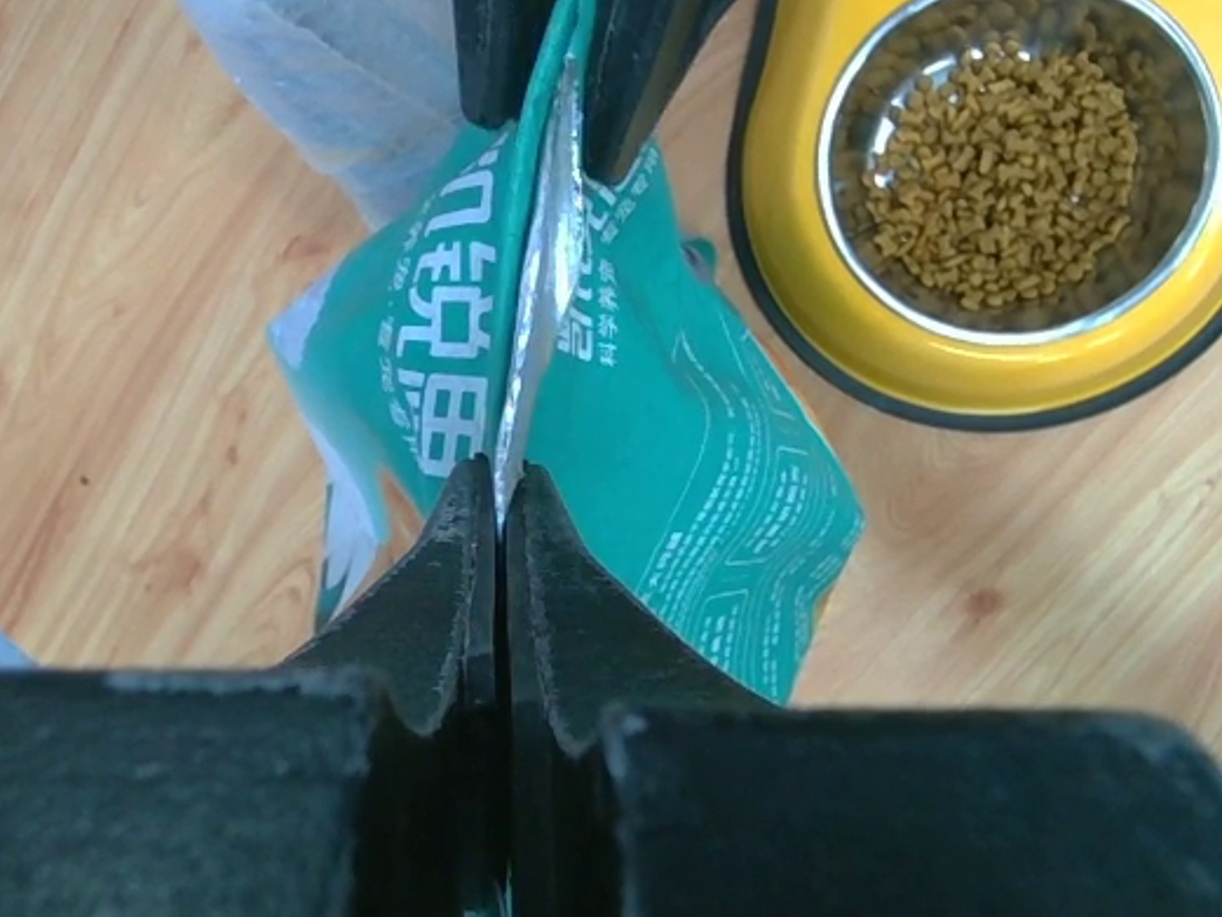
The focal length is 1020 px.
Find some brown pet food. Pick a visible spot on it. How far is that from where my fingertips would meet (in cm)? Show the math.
Where the fingertips would meet: at (503, 483), depth ≈ 14.9 cm
Brown pet food: at (1002, 179), depth ≈ 39.2 cm
Ahead = object depth − fingertip depth = 39.2 − 14.9 = 24.3 cm
Right of the fingertips ≈ 19.2 cm
Down from the fingertips ≈ -8.9 cm
Total distance = √(ahead² + right² + down²) = √(24.3² + 19.2² + (-8.9)²) = 32.2 cm
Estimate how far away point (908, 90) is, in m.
0.409
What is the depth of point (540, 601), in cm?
9.5
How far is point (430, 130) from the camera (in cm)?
37.5
